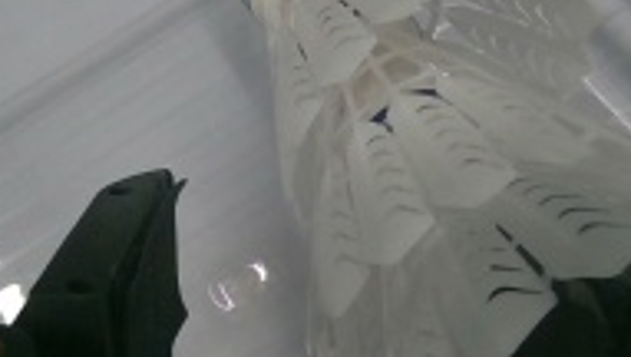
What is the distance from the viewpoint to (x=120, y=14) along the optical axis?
191 millimetres

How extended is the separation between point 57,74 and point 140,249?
0.388 ft

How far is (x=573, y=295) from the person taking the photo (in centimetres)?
8.2

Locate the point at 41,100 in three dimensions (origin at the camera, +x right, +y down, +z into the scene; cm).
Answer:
(-7.1, -2.0, 18.4)

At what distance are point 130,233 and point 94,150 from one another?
0.317 feet

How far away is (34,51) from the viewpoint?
190mm

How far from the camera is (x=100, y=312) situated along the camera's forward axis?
73 mm

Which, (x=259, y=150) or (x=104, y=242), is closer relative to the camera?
(x=104, y=242)

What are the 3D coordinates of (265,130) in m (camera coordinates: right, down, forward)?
(-0.012, -0.011, 0.172)

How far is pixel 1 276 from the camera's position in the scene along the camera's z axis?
0.166m

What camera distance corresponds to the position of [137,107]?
179 mm

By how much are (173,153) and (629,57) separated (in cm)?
10.7

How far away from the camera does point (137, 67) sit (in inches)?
7.22

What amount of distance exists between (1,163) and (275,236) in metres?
0.074

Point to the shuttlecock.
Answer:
[441, 246]

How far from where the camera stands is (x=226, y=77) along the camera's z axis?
17.9 centimetres
